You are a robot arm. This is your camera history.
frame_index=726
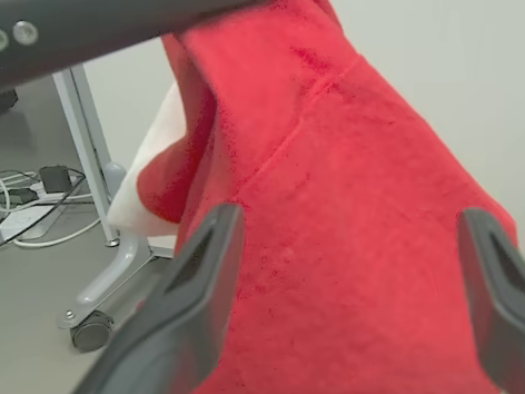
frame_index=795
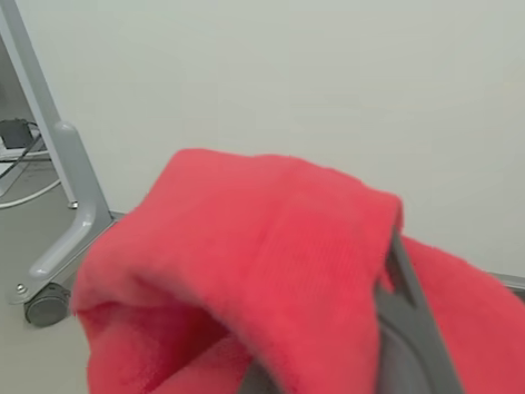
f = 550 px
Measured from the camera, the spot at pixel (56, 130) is eighty-seven centimetres away.
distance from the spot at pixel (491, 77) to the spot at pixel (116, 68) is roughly forty-eight centimetres
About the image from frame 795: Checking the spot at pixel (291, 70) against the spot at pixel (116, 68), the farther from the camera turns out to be the spot at pixel (116, 68).
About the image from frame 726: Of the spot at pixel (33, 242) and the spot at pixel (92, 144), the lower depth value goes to the spot at pixel (92, 144).
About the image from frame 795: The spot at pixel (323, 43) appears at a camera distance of sixty centimetres.
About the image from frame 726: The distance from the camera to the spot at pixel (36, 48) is eleven centimetres.
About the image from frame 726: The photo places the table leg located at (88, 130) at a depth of ninety-five centimetres.
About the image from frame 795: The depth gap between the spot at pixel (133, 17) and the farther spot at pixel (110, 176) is twenty centimetres.
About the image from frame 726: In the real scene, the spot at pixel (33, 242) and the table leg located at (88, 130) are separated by forty-two centimetres, point to point.
